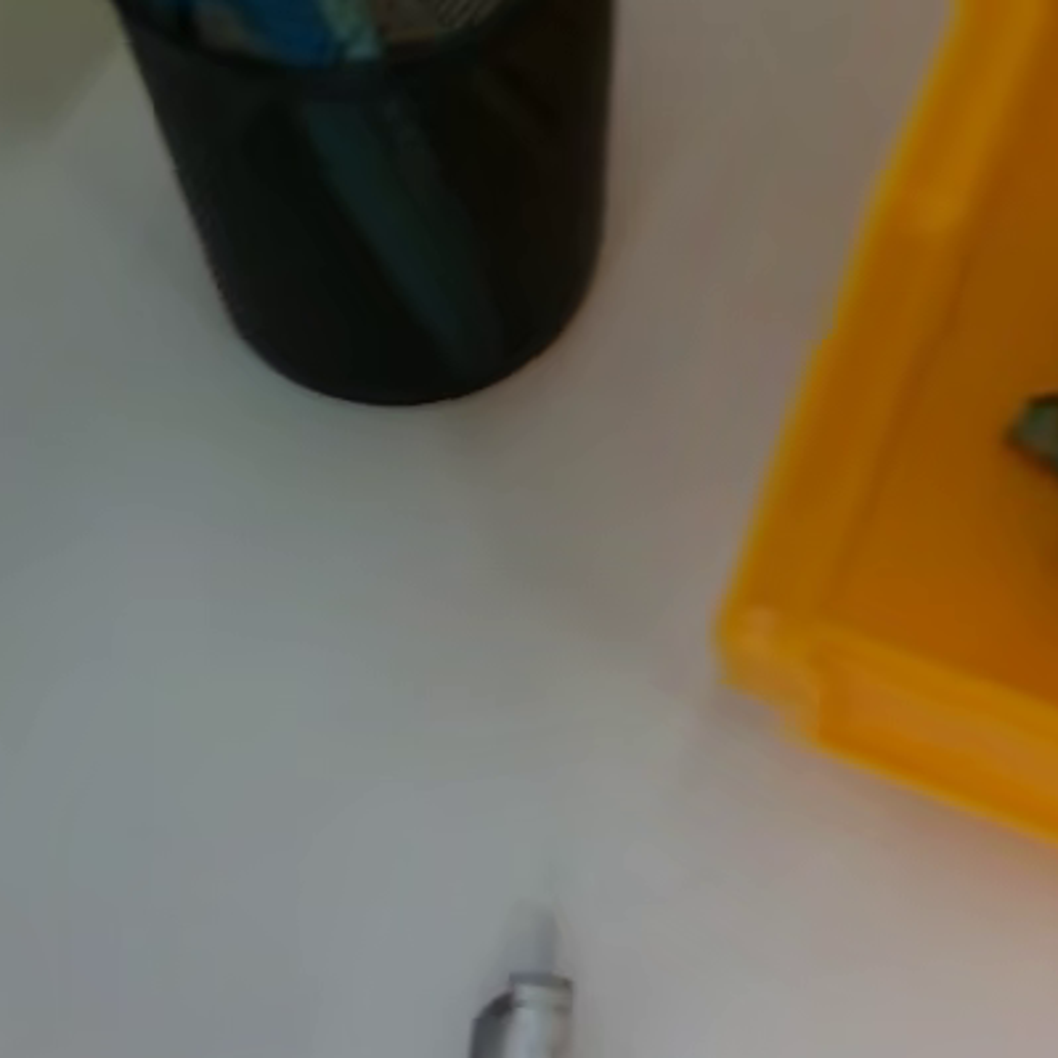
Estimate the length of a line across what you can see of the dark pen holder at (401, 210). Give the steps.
Actual size ~ 7.3 cm
Opposite edges: (189, 202), (603, 202)
Size in the image = 603 - 189 = 414 px
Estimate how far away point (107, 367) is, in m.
0.319
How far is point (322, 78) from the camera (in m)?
0.224
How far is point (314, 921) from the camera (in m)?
0.277
